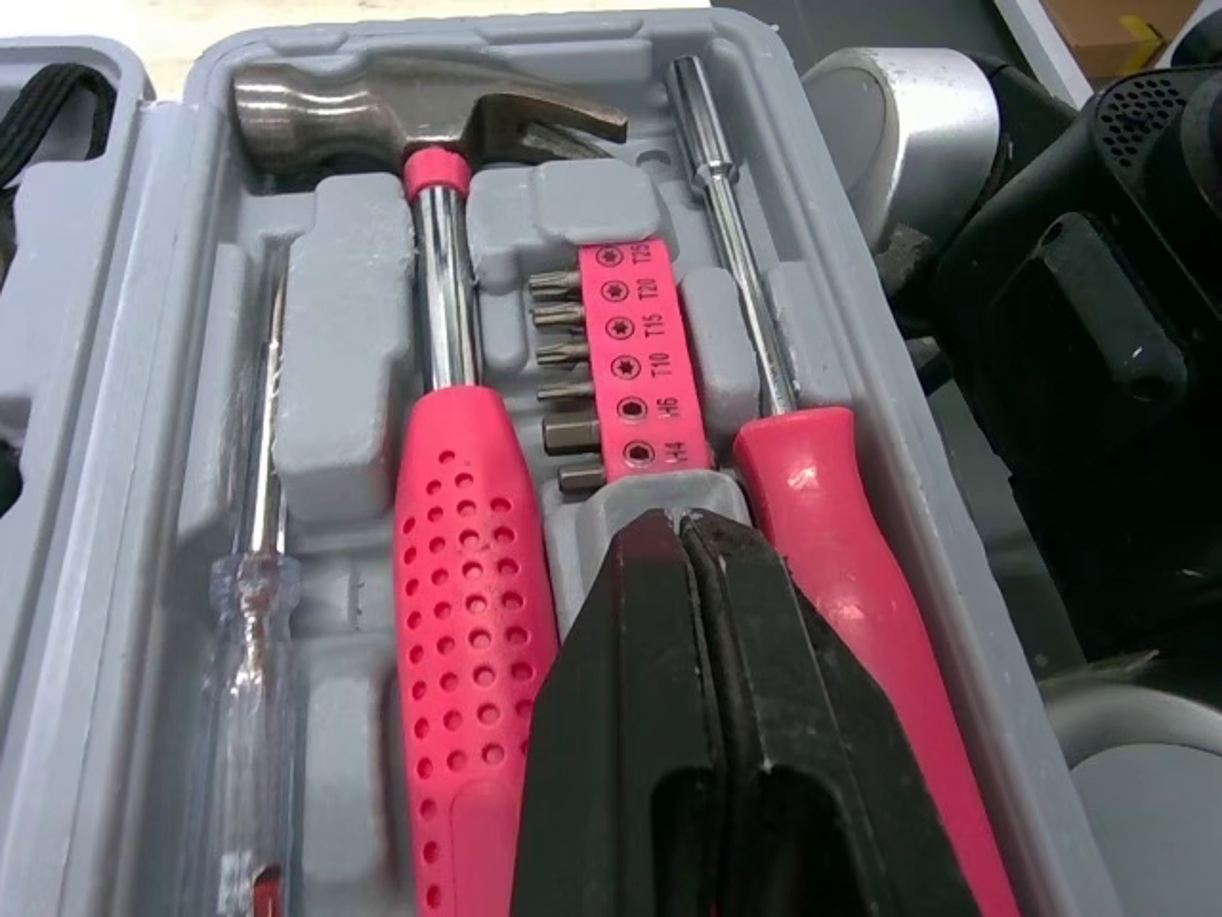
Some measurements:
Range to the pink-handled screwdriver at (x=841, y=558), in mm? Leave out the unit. 104
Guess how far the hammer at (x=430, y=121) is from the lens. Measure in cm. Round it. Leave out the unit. 14
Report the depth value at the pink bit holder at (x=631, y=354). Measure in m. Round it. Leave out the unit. 0.12
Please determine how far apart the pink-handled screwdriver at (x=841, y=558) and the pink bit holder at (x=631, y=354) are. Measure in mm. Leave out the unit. 43
